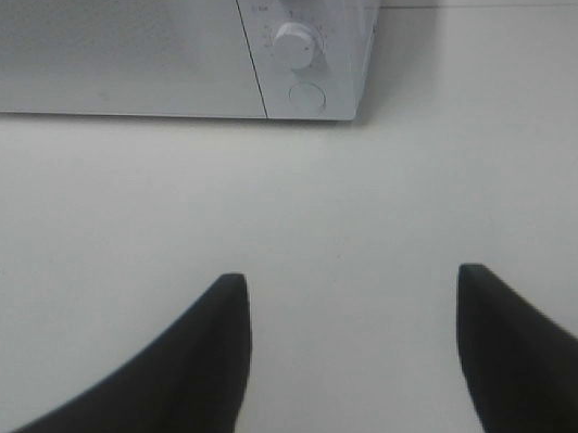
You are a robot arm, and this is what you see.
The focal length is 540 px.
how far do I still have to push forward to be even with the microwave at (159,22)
40.4 centimeters
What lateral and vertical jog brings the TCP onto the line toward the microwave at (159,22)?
15.7 centimeters to the left; 1.7 centimeters up
